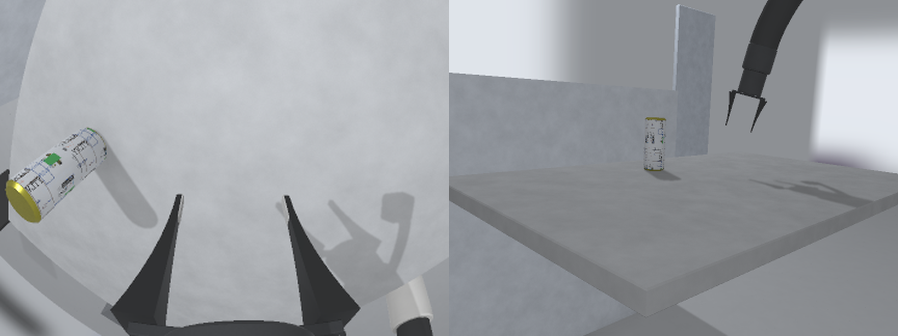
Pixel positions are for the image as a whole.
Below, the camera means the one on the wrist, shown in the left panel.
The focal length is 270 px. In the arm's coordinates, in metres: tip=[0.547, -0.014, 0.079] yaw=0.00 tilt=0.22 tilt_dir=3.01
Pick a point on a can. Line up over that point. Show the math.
Can: at (54, 174)
Where the gripper would land: (255, 126)
Gap right in the image: about -0.187 m
Gap up in the image: about -0.035 m
Image right, in the arm's axes = (cos(yaw), sin(yaw)) = (cos(0.00), sin(0.00)) = (1.000, 0.000)
Image up, in the arm's axes = (-sin(yaw), cos(yaw)) = (0.000, 1.000)
Move = gap right * image right + gap up * image up = -0.187 * (1.000, 0.000) + (-0.035) * (0.000, 1.000) = (-0.187, -0.035) m
Target = tip + move = (0.547, -0.014) + (-0.187, -0.035) = (0.360, -0.049) m
Distance to move = sqrt((-0.187)^2 + (-0.035)^2) = 0.190 m
Already lined up (within 0.02 m)? 0.190 >= 0.02, so no
